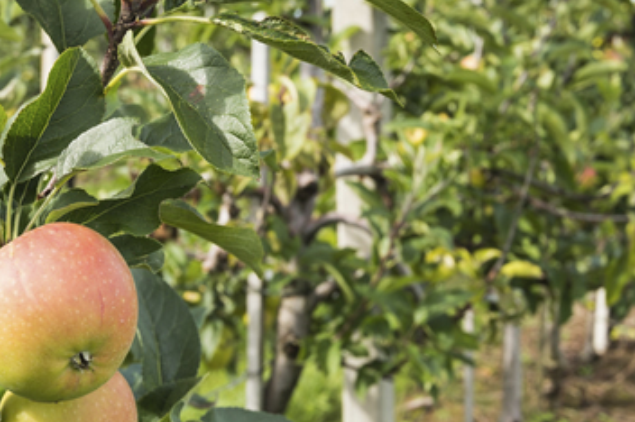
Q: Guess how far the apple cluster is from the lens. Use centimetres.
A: 34.4 centimetres
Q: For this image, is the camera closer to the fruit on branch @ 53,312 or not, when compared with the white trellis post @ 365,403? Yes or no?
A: yes
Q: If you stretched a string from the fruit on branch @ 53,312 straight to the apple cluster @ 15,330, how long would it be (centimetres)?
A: 1.7 centimetres
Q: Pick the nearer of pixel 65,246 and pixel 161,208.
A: pixel 65,246
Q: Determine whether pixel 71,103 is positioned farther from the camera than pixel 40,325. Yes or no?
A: yes
